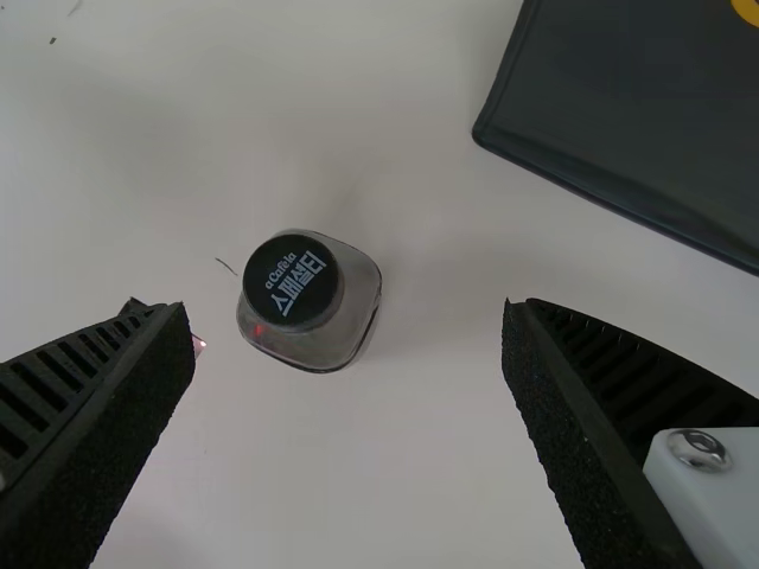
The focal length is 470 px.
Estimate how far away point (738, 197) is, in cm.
28.5
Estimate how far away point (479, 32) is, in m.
0.395
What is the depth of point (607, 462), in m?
0.066
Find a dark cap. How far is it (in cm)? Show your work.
Location: (291, 279)
Opposite edges: (243, 281), (339, 281)
Size in the image = 339 - 243 = 96 px
True size ≈ 3.8 cm
Depth = focal length * true size / size in the image = 470 * 3.8 / 96 = 18.6 cm
